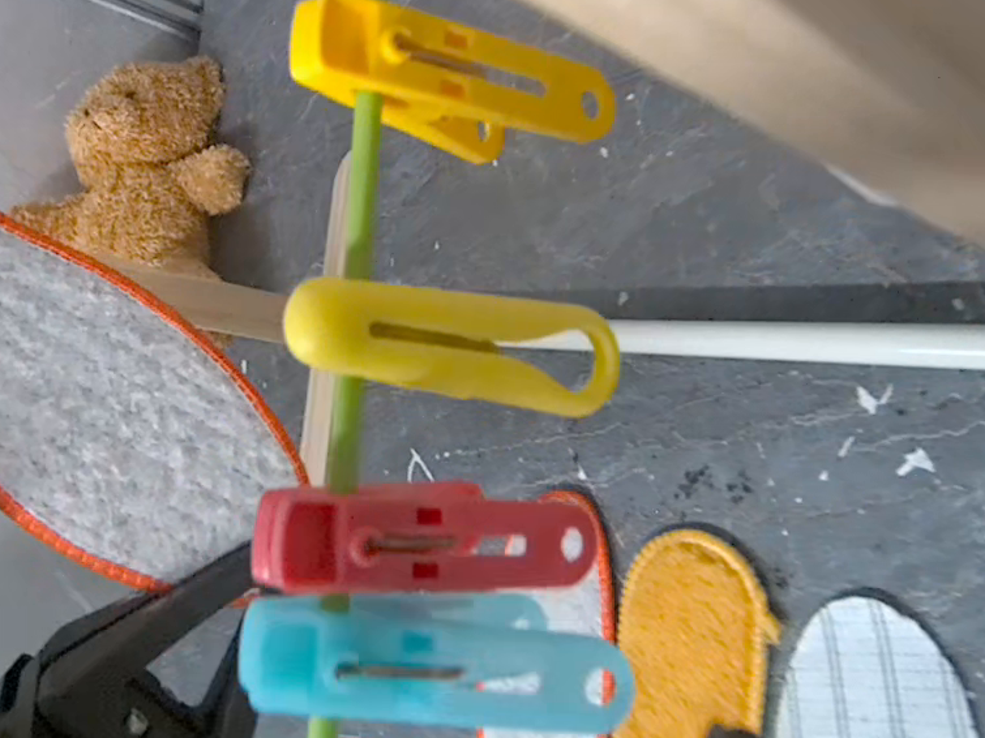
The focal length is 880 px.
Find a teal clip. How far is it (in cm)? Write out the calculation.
Pixel: (398, 659)
Edge pixels: (239, 647), (630, 668)
Span in the image = sqrt((630 - 239)^2 + (668 - 647)^2) = 392 px
True span ≈ 5.9 cm
Depth = focal length * true span / span in the image = 880 * 5.9 / 392 = 13.2 cm
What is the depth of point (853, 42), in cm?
6.0
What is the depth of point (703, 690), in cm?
33.3
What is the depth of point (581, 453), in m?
0.41
